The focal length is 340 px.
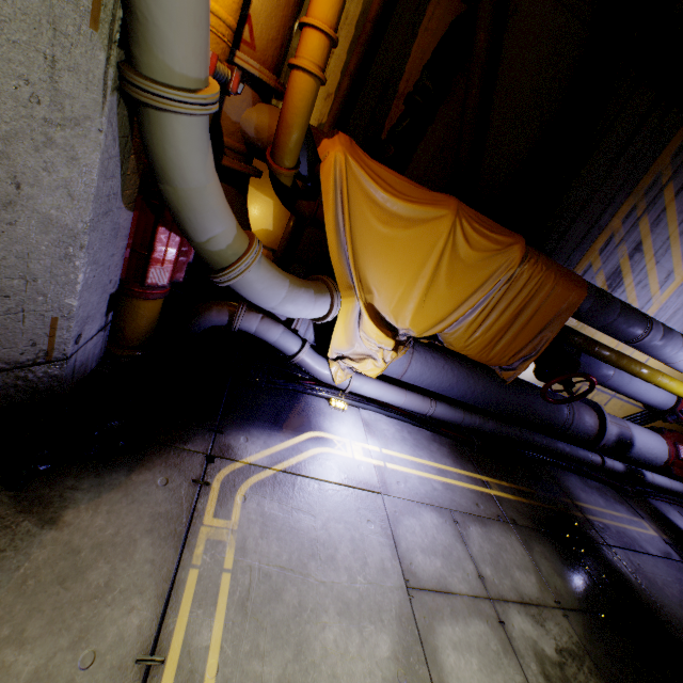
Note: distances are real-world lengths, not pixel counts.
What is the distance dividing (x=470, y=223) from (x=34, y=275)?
12.3 ft

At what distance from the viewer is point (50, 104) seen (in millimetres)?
1507

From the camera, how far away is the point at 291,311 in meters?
3.00

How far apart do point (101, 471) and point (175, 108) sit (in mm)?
2096

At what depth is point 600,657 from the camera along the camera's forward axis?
8.36ft

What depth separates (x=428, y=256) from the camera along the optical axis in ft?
12.4

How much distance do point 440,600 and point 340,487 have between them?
1022 mm

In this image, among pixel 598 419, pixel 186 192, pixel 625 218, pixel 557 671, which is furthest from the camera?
pixel 598 419

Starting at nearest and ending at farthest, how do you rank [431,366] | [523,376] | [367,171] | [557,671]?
[557,671], [367,171], [431,366], [523,376]

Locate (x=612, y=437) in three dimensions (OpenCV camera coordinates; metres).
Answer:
(4.51, 1.59, 5.69)

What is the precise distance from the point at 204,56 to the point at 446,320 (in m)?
3.47

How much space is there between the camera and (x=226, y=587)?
1.87m

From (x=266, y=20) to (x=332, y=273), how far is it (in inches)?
110

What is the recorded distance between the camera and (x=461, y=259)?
12.9 ft

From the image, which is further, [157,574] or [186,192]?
[186,192]

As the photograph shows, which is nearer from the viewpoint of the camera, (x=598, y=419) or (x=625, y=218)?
(x=625, y=218)

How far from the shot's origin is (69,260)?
1.93 meters

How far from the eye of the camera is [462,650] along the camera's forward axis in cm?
214

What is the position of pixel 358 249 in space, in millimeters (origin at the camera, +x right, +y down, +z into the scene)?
(171, -956, 3537)

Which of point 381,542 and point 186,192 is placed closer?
point 186,192

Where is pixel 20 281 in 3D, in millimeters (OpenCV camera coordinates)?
(-1680, -316, 1789)

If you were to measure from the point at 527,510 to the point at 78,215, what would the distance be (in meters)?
4.72

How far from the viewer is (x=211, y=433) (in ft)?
8.96
